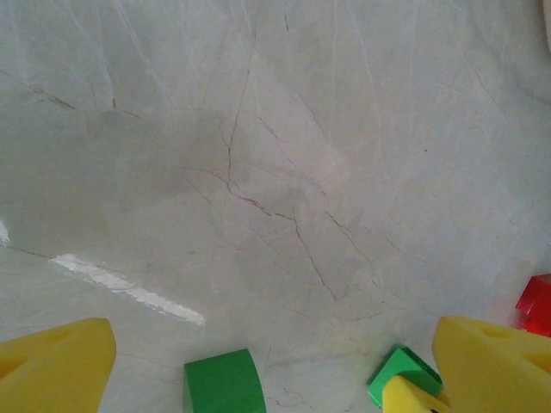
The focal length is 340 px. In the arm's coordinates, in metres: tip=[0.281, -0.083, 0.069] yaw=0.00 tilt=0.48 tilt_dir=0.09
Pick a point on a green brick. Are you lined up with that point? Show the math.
Green brick: at (222, 382)
Spot straight below the gripper: (212, 249)
Error right in the picture ~ -0.003 m
Error up in the picture ~ -0.062 m
Picture right, in the arm's axes = (cos(yaw), sin(yaw)) = (cos(0.00), sin(0.00)) = (1.000, 0.000)
Picture up, in the arm's axes = (-sin(yaw), cos(yaw)) = (0.000, 1.000)
Move = error right * picture right + error up * picture up = -0.003 * (1.000, 0.000) + (-0.062) * (0.000, 1.000) = (-0.003, -0.062) m
Goal = tip + move = (0.281, -0.083) + (-0.003, -0.062) = (0.278, -0.145) m
Length of the move = sqrt((-0.003)**2 + (-0.062)**2) = 0.062 m
Lined up (within 0.02 m)? 0.062 >= 0.02, so no
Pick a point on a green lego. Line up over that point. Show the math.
Green lego: at (402, 361)
Spot straight below the gripper: (212, 249)
Error right in the picture ~ 0.116 m
Error up in the picture ~ -0.110 m
Picture right, in the arm's axes = (cos(yaw), sin(yaw)) = (cos(0.00), sin(0.00)) = (1.000, 0.000)
Picture up, in the arm's axes = (-sin(yaw), cos(yaw)) = (0.000, 1.000)
Move = error right * picture right + error up * picture up = 0.116 * (1.000, 0.000) + (-0.110) * (0.000, 1.000) = (0.116, -0.110) m
Goal = tip + move = (0.281, -0.083) + (0.116, -0.110) = (0.397, -0.193) m
Length of the move = sqrt(0.116**2 + (-0.110)**2) = 0.160 m
Already lined up (within 0.02 m)? 0.160 >= 0.02, so no
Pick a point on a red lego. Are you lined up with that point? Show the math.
Red lego: at (535, 303)
Spot straight below the gripper: (212, 249)
Error right in the picture ~ 0.259 m
Error up in the picture ~ -0.113 m
Picture right, in the arm's axes = (cos(yaw), sin(yaw)) = (cos(0.00), sin(0.00)) = (1.000, 0.000)
Picture up, in the arm's axes = (-sin(yaw), cos(yaw)) = (0.000, 1.000)
Move = error right * picture right + error up * picture up = 0.259 * (1.000, 0.000) + (-0.113) * (0.000, 1.000) = (0.259, -0.113) m
Goal = tip + move = (0.281, -0.083) + (0.259, -0.113) = (0.540, -0.196) m
Length of the move = sqrt(0.259**2 + (-0.113)**2) = 0.283 m
Lined up (within 0.02 m)? 0.283 >= 0.02, so no
